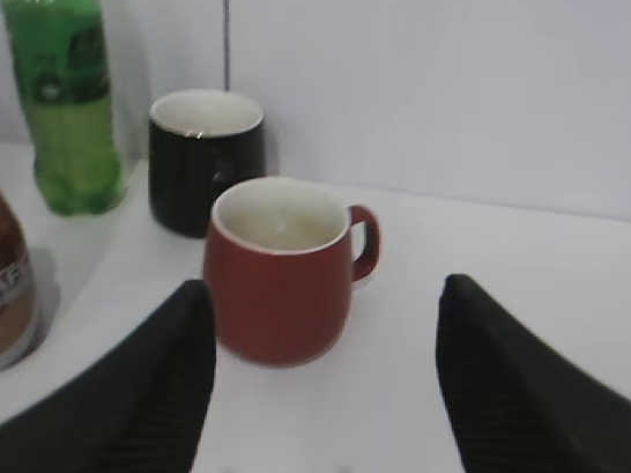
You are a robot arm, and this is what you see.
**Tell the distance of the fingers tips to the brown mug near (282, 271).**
Looks like 0.184 m.

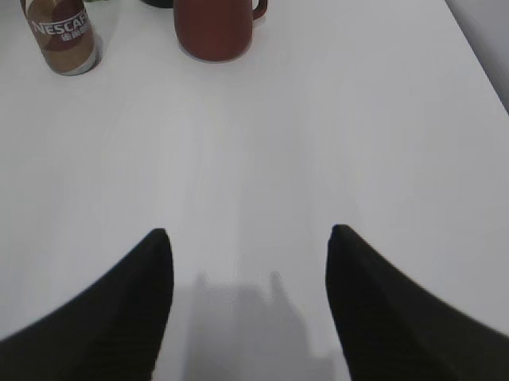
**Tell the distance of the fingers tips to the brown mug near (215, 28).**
Looks like 0.283 m.

